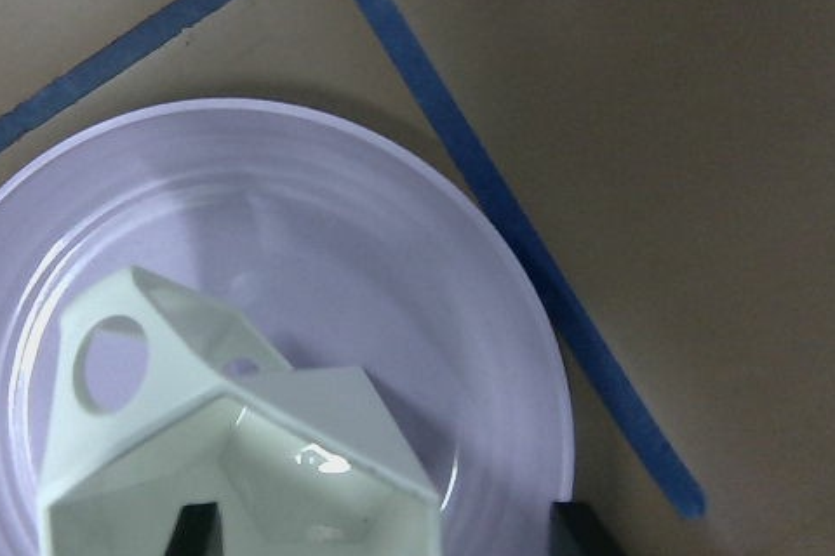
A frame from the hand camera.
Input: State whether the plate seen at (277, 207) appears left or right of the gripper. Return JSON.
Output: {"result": "left"}
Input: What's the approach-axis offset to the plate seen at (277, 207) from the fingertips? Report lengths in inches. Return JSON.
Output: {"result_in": 3.7}
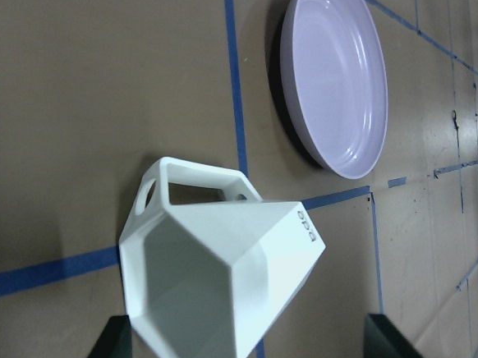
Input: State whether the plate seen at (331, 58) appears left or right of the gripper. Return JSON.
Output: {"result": "right"}
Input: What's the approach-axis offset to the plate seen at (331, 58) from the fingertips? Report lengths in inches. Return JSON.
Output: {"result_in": 9.6}
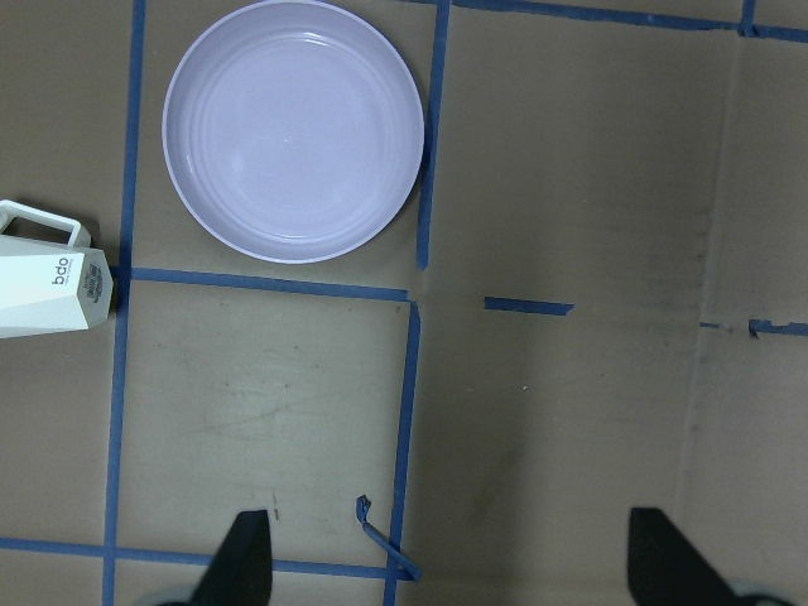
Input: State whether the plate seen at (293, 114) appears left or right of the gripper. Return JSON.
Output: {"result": "left"}
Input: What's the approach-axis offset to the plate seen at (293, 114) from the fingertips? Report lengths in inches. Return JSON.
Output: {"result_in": 12.8}
